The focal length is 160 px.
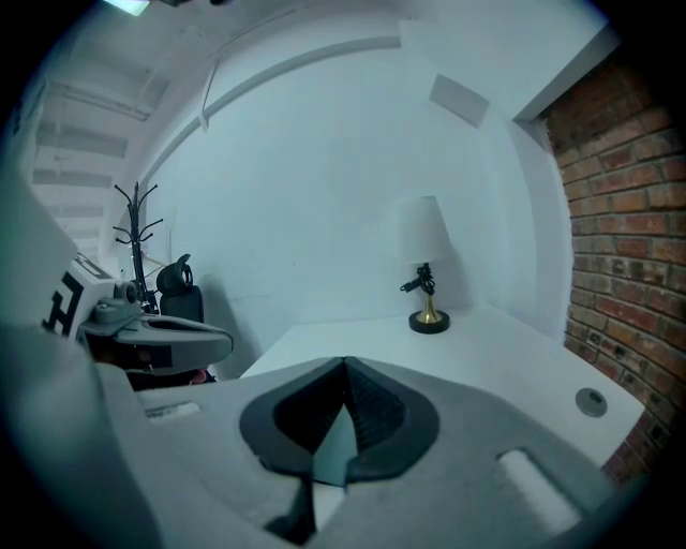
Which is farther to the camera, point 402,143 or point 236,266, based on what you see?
point 236,266

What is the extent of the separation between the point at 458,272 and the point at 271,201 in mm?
815

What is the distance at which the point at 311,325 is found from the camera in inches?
25.77

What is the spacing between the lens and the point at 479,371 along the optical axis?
0.243 meters

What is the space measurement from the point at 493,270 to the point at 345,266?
1.937 feet

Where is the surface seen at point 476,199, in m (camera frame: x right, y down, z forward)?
(0.501, -0.282, 0.484)

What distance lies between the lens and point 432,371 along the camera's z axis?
0.950ft

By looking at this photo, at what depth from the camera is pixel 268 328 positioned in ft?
2.392

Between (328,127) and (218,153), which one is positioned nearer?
(328,127)

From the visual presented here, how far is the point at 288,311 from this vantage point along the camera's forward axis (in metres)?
0.692

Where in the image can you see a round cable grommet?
(588, 400)

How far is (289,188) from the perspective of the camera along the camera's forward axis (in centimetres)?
61.6

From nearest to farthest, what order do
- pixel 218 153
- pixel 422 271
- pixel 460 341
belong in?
pixel 460 341, pixel 422 271, pixel 218 153

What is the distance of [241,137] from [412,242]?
1004mm

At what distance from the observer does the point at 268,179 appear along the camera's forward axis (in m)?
0.630

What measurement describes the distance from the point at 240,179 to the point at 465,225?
1.020 meters

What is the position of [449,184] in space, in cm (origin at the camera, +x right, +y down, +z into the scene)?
(39.2, -33.4, 49.8)

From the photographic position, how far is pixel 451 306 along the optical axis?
1.823 feet
